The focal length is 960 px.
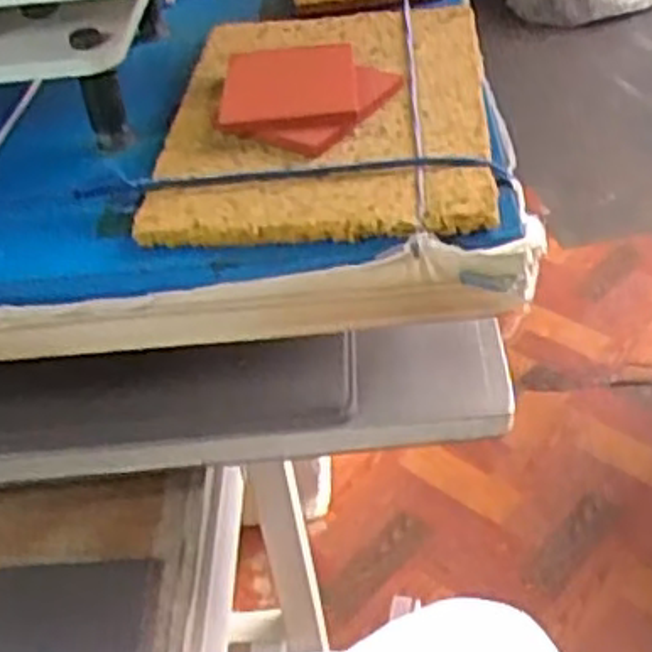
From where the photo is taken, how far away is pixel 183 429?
0.584 meters

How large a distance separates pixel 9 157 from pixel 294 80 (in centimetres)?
17.3

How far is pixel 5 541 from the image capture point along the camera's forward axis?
2.117 feet

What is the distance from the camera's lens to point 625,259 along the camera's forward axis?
216.1 centimetres

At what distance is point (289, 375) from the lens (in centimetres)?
57.8

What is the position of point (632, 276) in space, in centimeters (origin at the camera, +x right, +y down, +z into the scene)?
(68.6, -11.0, 211.6)

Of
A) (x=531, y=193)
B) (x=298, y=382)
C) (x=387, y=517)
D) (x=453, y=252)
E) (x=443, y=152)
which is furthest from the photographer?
(x=531, y=193)

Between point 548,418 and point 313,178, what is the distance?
134.8 cm

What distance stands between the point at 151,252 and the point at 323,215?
0.089 metres

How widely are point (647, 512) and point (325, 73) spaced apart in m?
1.279

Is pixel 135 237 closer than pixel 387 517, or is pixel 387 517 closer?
pixel 135 237

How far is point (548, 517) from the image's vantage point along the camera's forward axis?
5.381 ft

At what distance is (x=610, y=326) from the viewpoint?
77.11 inches

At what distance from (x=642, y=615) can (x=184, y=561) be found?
1077 millimetres

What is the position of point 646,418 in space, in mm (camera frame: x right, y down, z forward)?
(590, 170, 1763)

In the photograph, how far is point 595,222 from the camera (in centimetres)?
225.5

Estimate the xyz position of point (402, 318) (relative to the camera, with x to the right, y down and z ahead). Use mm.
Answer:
(40, -4, 499)

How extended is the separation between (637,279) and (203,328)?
1.776 metres

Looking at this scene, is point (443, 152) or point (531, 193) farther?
point (531, 193)

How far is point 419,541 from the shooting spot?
164.4 cm

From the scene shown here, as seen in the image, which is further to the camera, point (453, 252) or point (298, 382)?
point (298, 382)

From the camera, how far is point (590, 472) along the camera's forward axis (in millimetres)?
1694

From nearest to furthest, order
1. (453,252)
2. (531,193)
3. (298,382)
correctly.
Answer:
1. (453,252)
2. (298,382)
3. (531,193)
